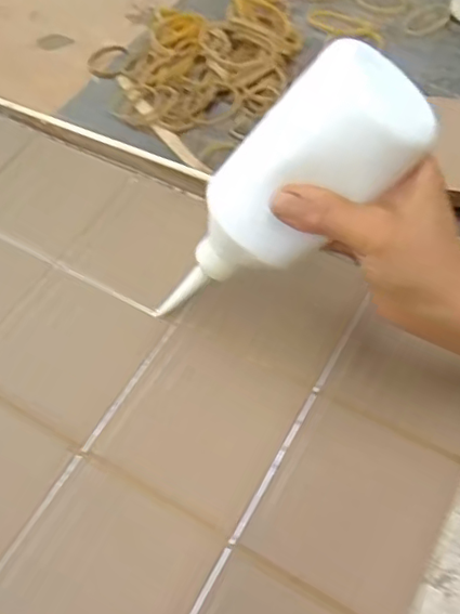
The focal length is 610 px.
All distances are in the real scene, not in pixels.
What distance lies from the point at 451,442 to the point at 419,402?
0.102 ft

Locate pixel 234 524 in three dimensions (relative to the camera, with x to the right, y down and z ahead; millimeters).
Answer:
(2, 128, 361)

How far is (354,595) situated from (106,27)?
23.40 inches

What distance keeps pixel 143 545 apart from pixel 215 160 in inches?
12.40

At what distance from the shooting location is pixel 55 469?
376 mm

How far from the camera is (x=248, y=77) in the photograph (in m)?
0.550

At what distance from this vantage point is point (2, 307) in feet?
1.473

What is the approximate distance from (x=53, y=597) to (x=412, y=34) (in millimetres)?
582

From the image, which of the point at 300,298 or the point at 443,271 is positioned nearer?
the point at 443,271

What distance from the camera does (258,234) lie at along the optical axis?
339 millimetres

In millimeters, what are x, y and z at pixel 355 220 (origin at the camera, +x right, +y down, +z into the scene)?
(64, -44, 316)

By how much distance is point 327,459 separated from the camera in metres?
0.380

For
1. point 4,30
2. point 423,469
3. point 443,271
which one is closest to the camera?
point 443,271

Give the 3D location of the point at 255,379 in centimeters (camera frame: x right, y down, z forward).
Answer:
(1.7, 4.9, 41.5)

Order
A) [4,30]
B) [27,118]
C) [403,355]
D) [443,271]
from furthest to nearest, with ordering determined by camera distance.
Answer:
[4,30], [27,118], [403,355], [443,271]

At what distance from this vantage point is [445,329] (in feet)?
1.084

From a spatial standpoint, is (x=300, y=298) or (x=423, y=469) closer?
(x=423, y=469)

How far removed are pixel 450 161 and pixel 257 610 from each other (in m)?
0.409

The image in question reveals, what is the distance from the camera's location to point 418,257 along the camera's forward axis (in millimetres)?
318

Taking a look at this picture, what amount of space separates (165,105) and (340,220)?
11.66 inches

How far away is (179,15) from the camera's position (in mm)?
595

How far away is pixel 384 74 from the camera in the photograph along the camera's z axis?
0.317 meters
